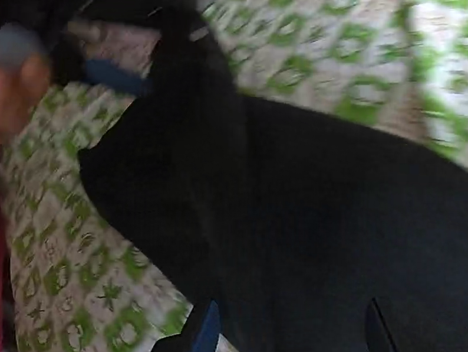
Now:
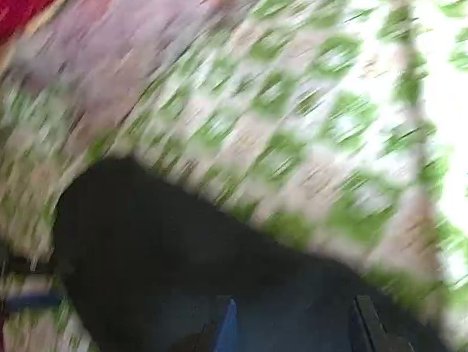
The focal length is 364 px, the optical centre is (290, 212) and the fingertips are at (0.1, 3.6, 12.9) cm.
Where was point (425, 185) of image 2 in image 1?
[415, 82]
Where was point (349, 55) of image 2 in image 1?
out of view
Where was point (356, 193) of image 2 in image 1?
[358, 89]
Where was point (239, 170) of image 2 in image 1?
[258, 84]
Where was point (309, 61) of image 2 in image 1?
[320, 4]
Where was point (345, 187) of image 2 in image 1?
[349, 86]
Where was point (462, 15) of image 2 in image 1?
out of view
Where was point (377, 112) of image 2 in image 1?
[375, 35]
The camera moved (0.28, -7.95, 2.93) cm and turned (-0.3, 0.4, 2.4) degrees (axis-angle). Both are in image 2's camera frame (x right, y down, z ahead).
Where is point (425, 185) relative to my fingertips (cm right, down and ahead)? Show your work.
In image 1: (415, 82)
Lens distortion: too large to triangulate
Depth ≈ 20.0 cm
Right of the camera ≈ 7.8 cm
Down from the camera ≈ -1.5 cm
Offset = (right, down, depth) - fingertips = (7.8, -1.5, 20.0) - (0.1, 3.6, 12.9) = (7.7, -5.1, 7.1) cm
Between the fingers? no
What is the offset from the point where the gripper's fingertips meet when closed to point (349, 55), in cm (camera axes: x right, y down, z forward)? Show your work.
In image 1: out of view, so can't triangulate
Depth ≈ 26.2 cm
Right of the camera ≈ 4.6 cm
Down from the camera ≈ -12.2 cm
Offset = (right, down, depth) - fingertips = (4.6, -12.2, 26.2) - (0.1, 3.6, 12.9) = (4.5, -15.8, 13.3) cm
Between the fingers? no
